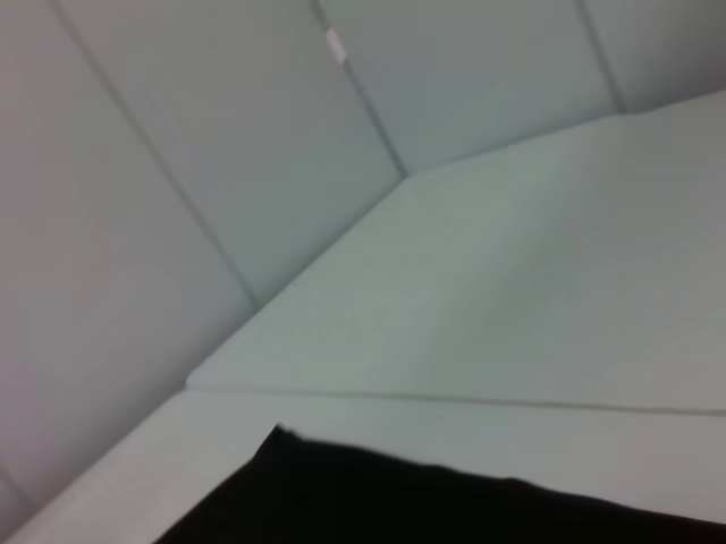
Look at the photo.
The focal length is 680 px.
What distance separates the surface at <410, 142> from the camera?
120.1 cm
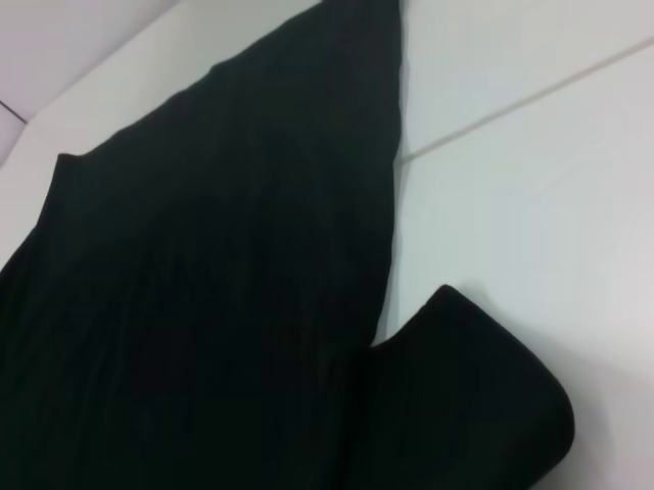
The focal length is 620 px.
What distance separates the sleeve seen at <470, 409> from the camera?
25.4 cm
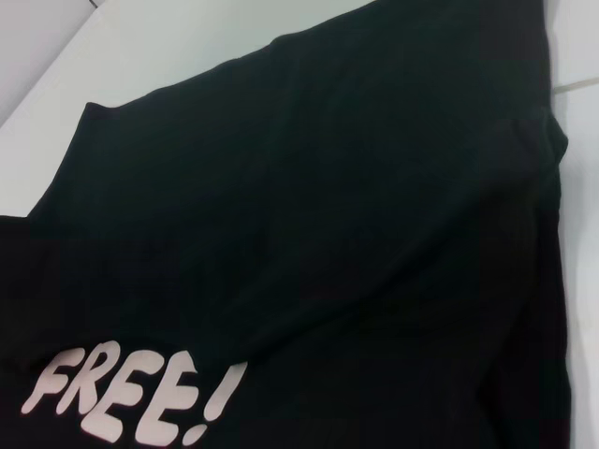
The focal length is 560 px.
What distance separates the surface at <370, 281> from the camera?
28.4 cm
